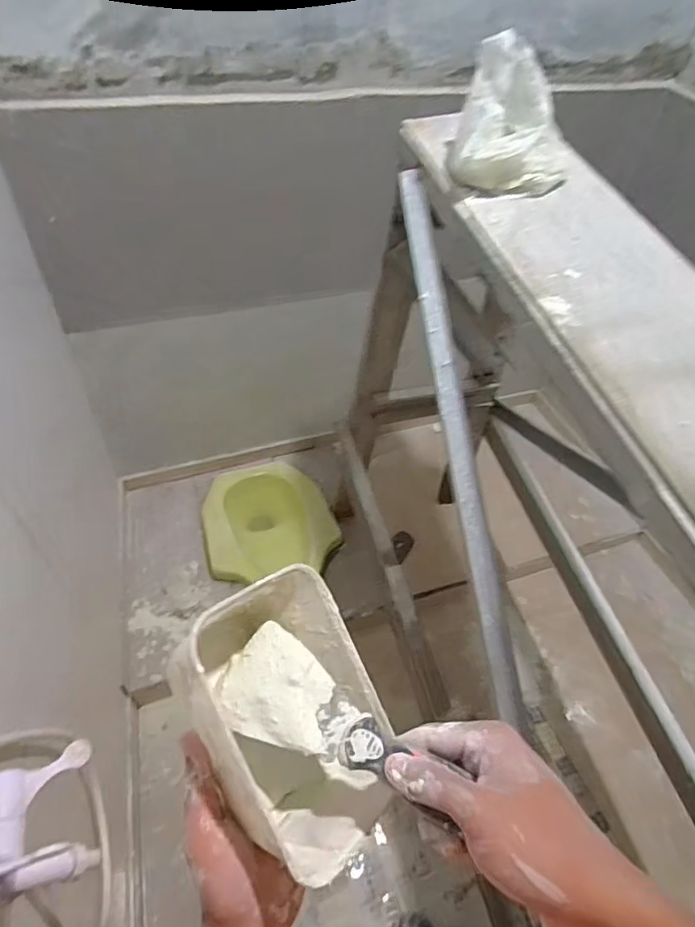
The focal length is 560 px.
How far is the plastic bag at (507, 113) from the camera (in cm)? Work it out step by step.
Edges: (506, 29), (506, 194)
Actual size ≈ 20.2 cm
Apparent size = 194 - 29 = 165 px
Depth = focal length × actual size / apparent size = 560 × 20.2 / 165 = 68.6 cm
